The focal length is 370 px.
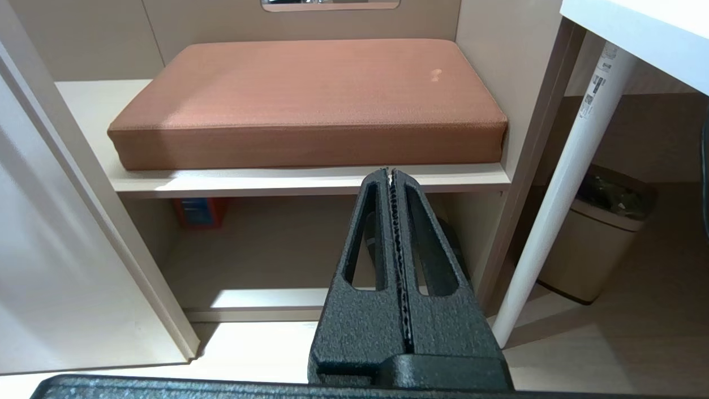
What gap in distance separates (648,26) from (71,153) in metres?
0.664

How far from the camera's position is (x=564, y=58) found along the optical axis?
0.479 metres

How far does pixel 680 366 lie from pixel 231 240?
3.697 ft

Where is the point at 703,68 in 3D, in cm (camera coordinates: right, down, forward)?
(25.9, -9.8, 26.6)

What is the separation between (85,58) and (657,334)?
161.7 centimetres

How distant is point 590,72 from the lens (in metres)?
0.489

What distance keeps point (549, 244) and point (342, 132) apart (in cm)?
39.1

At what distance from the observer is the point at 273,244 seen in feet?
3.295

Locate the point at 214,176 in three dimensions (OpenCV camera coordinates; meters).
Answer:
(-0.251, -0.041, 0.645)

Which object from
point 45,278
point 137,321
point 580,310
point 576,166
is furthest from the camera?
point 580,310

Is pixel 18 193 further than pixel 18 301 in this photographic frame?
No

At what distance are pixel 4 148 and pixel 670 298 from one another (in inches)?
54.52

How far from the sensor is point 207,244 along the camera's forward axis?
39.76 inches

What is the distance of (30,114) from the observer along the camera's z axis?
430 mm

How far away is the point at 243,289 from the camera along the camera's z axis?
2.945 ft

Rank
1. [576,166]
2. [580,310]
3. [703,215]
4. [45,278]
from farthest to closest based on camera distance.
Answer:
[703,215]
[580,310]
[45,278]
[576,166]

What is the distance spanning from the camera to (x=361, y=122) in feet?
1.997

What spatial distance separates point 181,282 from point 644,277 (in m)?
1.233

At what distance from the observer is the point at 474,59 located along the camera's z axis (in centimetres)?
79.4

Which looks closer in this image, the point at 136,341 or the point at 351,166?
the point at 351,166

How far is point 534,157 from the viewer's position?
0.581m

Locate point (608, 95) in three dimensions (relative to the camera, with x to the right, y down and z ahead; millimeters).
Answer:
(305, -125, 429)

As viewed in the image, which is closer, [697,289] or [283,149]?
[283,149]
